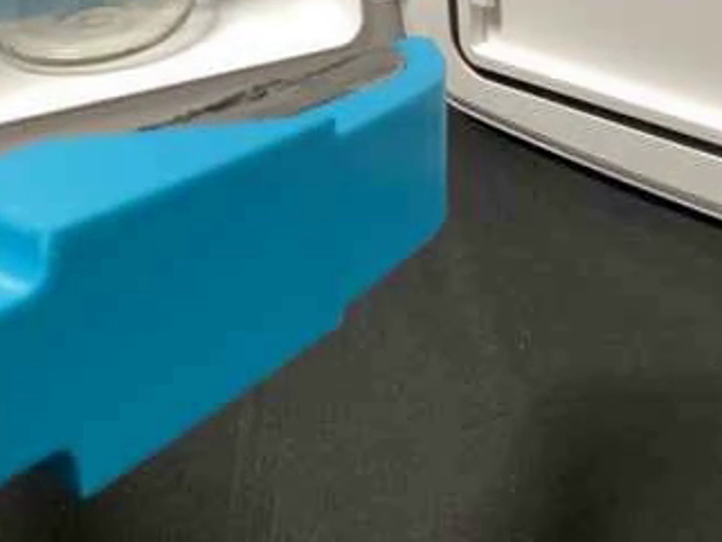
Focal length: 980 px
Please report the distance between the lens and point column 617, row 327.
[a] 26.9 cm
[b] 54.1 cm
[c] 219.6 cm
[d] 109.0 cm
[a]
Please report the distance between the lens and point column 28, row 52.
[a] 18.8 cm
[b] 76.4 cm
[c] 37.9 cm
[d] 154.3 cm
[c]
Please report the distance between the lens and point column 714, row 534.
[a] 4.5 cm
[b] 9.9 cm
[c] 21.6 cm
[c]
Please report the distance between the lens and point column 671, row 498.
[a] 22.5 cm
[b] 4.9 cm
[c] 10.5 cm
[d] 2.3 cm
[a]
Please report the distance between the lens and point column 585, row 482.
[a] 5.0 cm
[b] 50.0 cm
[c] 23.2 cm
[d] 10.8 cm
[c]
Please report the distance between the lens and point column 228, row 529.
[a] 13.7 cm
[b] 24.1 cm
[c] 7.8 cm
[d] 4.4 cm
[b]
